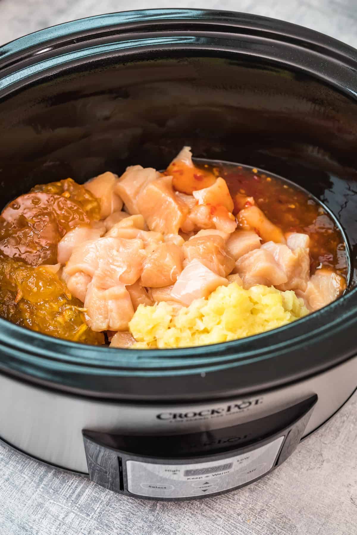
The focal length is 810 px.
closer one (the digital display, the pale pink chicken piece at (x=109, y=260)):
digital display
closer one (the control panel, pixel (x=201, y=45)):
control panel
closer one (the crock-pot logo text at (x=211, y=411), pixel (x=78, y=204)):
crock-pot logo text at (x=211, y=411)
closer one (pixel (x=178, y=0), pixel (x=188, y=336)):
pixel (x=188, y=336)
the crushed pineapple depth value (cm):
58.3
